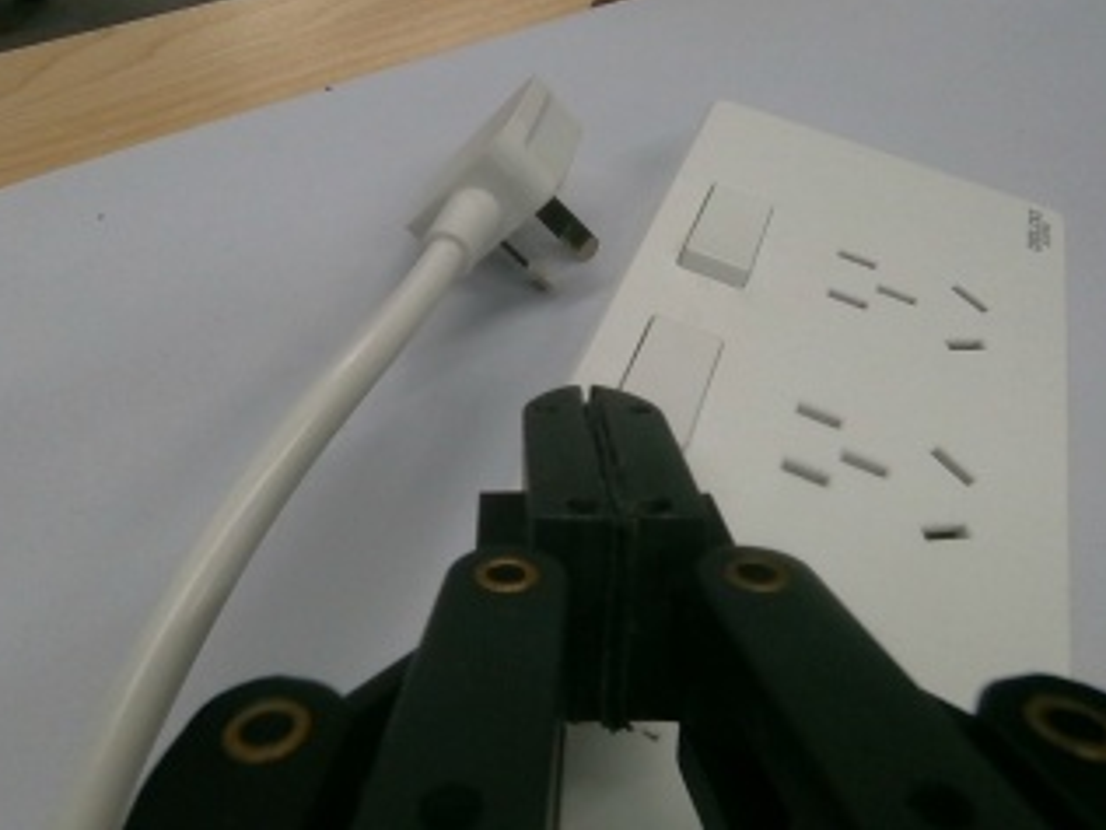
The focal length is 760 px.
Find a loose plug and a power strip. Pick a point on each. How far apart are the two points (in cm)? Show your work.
Loose plug: at (509, 176), depth ~ 14.8 cm
Power strip: at (883, 393), depth ~ 13.6 cm
Offset in the image plane ~ 7.9 cm
Depth offset = 14.8 - 13.6 = 1.2 cm
Straight-line distance = sqrt(offset in the image plane**2 + depth offset**2) = sqrt(7.9**2 + 1.2**2) = 8.0 cm
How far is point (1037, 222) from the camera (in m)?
0.170
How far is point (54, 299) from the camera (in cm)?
16.2
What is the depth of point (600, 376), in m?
0.131
